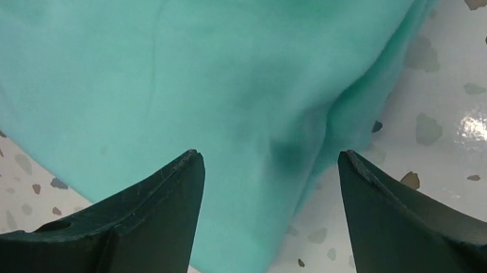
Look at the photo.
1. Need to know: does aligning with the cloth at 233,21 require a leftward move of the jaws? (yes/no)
Yes
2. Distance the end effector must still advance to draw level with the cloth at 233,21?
5.7 centimetres from the fingertips.
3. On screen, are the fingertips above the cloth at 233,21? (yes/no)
No.
